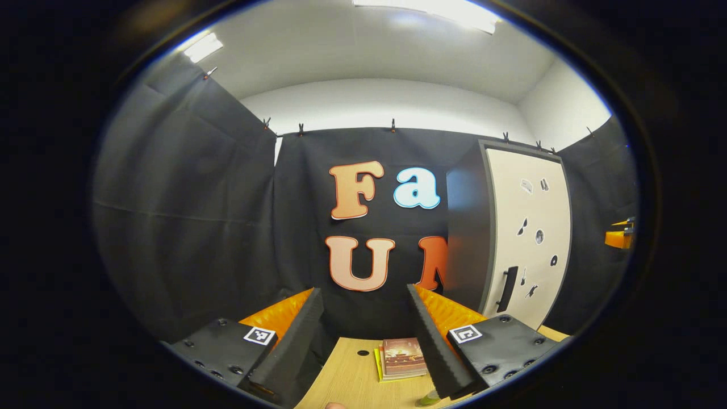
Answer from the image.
the depth at the point at (321, 130)?
A: 214.6 centimetres
B: 306.4 centimetres
C: 105.3 centimetres
D: 150.4 centimetres
Answer:
C
dist the point at (485, 207) to the point at (295, 237)?
A: 87.1 centimetres
B: 156.6 centimetres
C: 281.5 centimetres
D: 48.5 centimetres
Answer:
A
In terms of distance from the camera, does the point at (387, 283) exceed the point at (486, 228)?
A: Yes
B: No
Answer:
A
camera to the point at (485, 207) longer than camera to the point at (244, 110)?
A: No
B: Yes
Answer:
A
which is nearer, the point at (295, 237) or the point at (353, 80)
A: the point at (353, 80)
B: the point at (295, 237)
Answer:
B
What's the as-the-crow-flies distance from the point at (321, 130) to the point at (244, 110)?
A: 74.8 centimetres
B: 53.1 centimetres
C: 37.8 centimetres
D: 105.2 centimetres
Answer:
B
What's the spatial distance between the point at (353, 80) and the point at (387, 283)?
A: 196.4 centimetres
B: 113.4 centimetres
Answer:
A
